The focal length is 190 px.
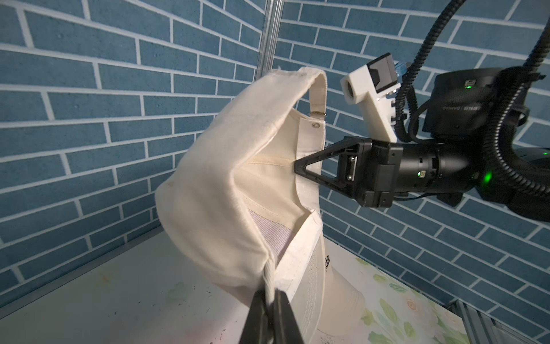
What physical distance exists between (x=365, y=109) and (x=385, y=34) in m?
0.363

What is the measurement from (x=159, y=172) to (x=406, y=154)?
1.565ft

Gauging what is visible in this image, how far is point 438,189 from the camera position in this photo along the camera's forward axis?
0.218 metres

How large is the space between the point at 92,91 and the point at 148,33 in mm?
129

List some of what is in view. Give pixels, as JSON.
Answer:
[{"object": "strap", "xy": [317, 95]}]

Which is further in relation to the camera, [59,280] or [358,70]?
[59,280]

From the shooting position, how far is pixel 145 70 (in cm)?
34.3

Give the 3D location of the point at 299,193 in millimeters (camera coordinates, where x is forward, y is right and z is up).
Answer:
(217, 35, -10)

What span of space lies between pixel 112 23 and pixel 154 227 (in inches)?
15.83

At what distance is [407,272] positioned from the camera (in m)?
0.575

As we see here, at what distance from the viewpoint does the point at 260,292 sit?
90 millimetres

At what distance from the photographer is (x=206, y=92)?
475 millimetres

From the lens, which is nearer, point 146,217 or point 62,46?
point 62,46

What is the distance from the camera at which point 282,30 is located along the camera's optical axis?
55.3 cm

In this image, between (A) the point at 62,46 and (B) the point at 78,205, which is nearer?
(A) the point at 62,46

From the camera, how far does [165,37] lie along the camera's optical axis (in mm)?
348

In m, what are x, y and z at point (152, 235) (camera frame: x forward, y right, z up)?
(0.469, -0.282, -0.116)

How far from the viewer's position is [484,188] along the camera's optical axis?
201 millimetres
